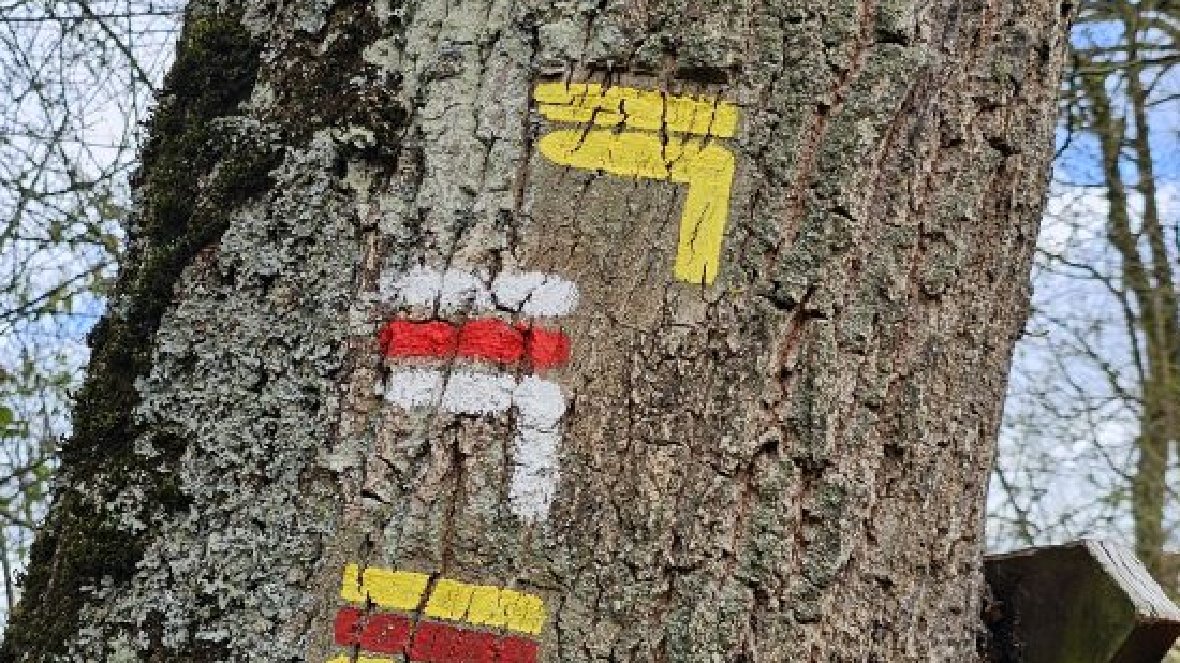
> Please tell me how long the yellow trail marker at pixel x=651, y=153 is. I need it in cm.
11.1 cm.
> Which is at less depth: the wooden plank on tree or the red painted stripe at pixel x=436, y=644?
The red painted stripe.
> Determine whether the white and red trail marker at pixel x=485, y=359 is narrower than 20 cm. Return a boolean.
True
